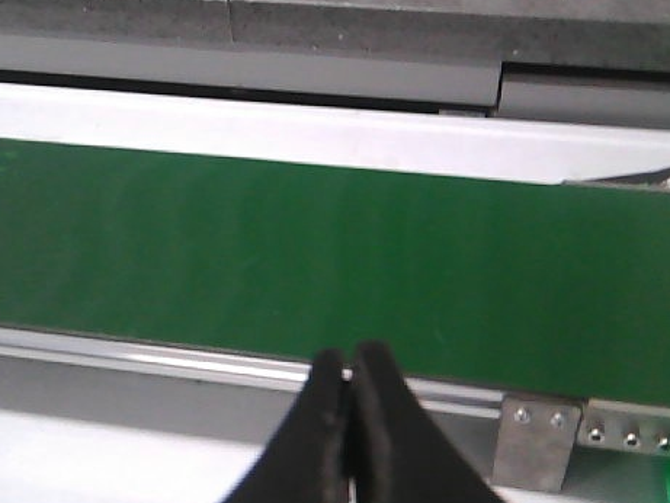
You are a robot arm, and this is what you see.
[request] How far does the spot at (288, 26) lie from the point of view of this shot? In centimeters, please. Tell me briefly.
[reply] Along the camera's viewing axis, the spot at (288, 26) is 56.9cm out.
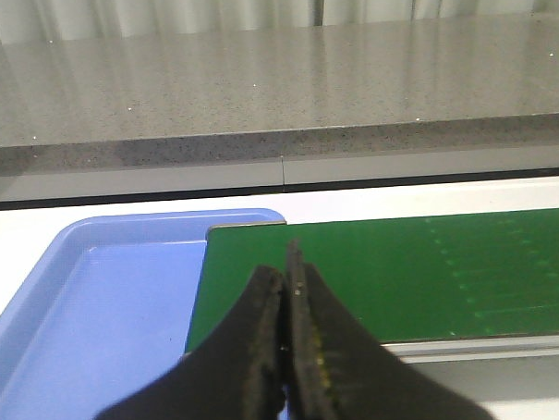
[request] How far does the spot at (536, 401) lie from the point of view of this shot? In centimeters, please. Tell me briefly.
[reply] Along the camera's viewing axis, the spot at (536, 401) is 35.5cm out.
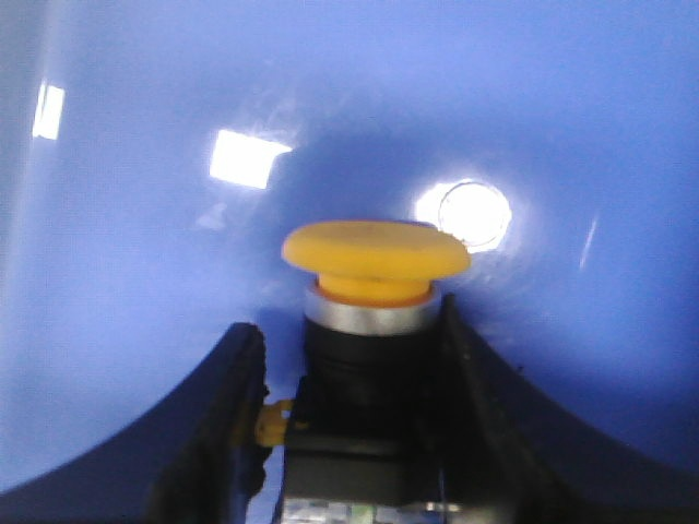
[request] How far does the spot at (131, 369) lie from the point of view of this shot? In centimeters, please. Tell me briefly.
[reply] Along the camera's viewing axis, the spot at (131, 369) is 13.8cm out.
